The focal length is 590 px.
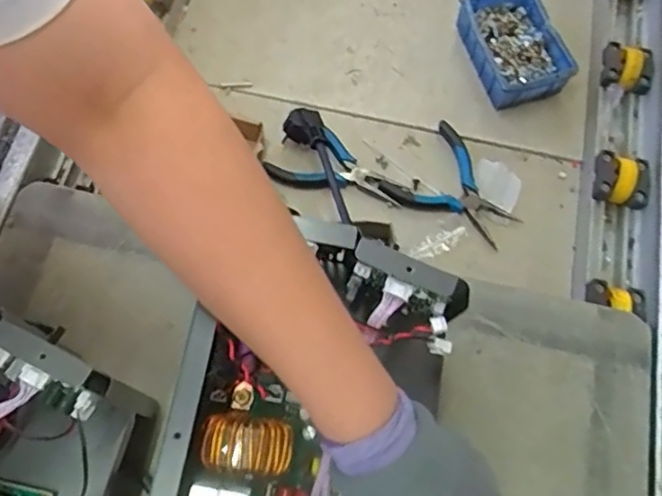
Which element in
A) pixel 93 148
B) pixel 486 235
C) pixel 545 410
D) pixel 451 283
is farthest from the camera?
pixel 486 235

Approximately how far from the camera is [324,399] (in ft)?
1.013

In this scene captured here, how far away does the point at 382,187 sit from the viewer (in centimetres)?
64.5

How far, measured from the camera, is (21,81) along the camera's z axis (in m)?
0.277

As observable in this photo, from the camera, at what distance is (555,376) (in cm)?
52.0

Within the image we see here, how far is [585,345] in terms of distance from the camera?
0.526m

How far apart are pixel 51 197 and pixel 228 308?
328 mm

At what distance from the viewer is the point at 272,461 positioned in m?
0.362

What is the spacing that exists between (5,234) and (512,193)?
1.650 ft

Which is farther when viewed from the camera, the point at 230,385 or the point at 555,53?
the point at 555,53

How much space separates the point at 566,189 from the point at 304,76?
32.9 centimetres

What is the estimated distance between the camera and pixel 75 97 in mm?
283

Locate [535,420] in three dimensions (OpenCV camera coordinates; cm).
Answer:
(17.5, 14.8, 50.3)

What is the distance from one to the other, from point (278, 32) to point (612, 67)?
0.393 m

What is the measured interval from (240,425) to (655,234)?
467mm

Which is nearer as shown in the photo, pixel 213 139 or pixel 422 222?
pixel 213 139

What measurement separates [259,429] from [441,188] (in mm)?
376

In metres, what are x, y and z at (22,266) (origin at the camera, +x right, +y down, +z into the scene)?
(-0.271, 0.016, 0.530)

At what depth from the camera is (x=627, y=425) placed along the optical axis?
504mm

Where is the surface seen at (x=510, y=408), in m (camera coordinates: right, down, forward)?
(0.154, 0.138, 0.506)

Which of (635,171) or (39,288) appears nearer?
(39,288)

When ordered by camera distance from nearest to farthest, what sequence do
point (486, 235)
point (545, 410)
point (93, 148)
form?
point (93, 148) < point (545, 410) < point (486, 235)

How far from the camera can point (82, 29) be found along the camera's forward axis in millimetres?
274
